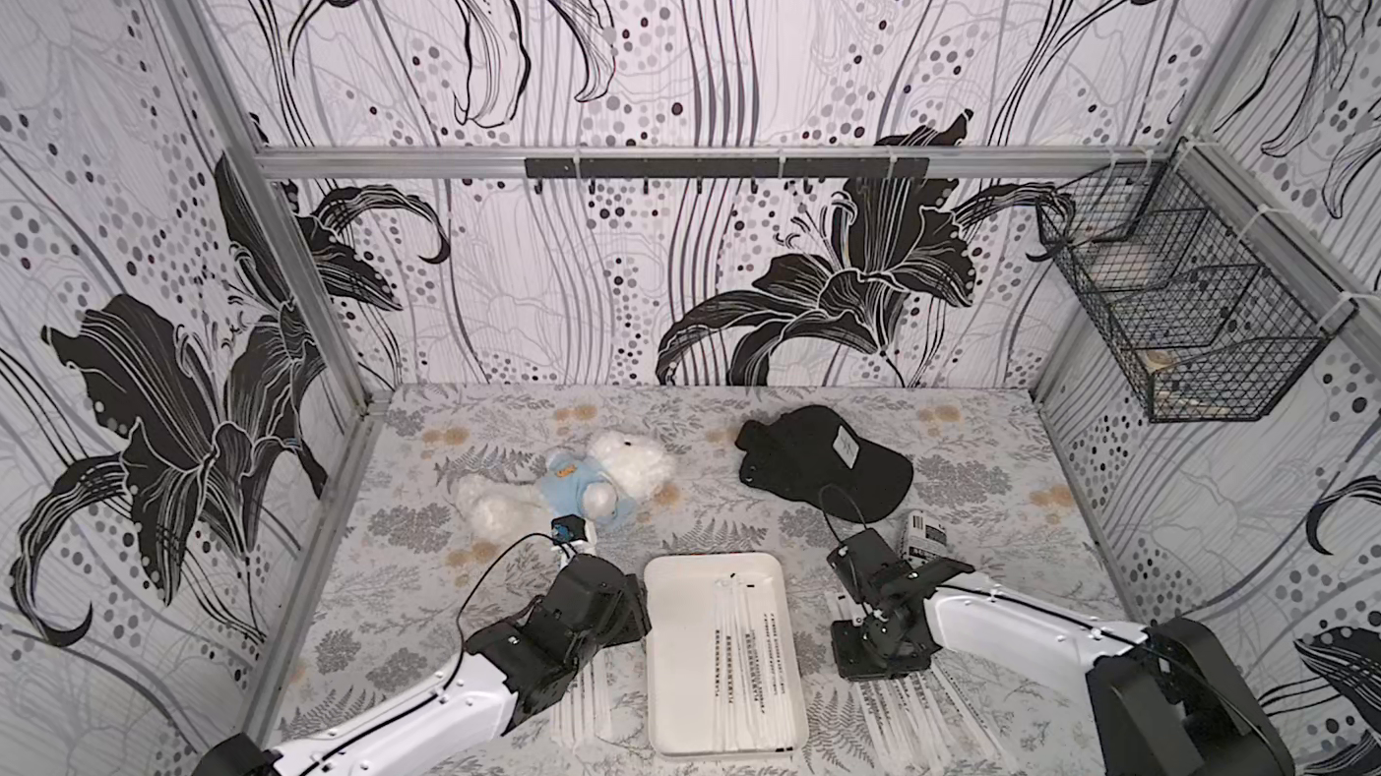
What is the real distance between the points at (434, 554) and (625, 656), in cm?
32.3
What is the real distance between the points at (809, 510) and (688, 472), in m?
0.20
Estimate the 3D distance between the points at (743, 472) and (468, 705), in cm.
65.7
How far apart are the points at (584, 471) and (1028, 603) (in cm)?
60.8
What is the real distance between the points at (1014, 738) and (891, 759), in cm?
15.6
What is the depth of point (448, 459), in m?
1.15
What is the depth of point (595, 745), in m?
0.87
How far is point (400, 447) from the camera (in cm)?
117.4
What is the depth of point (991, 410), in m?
1.22
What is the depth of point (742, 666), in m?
0.92
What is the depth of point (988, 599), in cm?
60.4
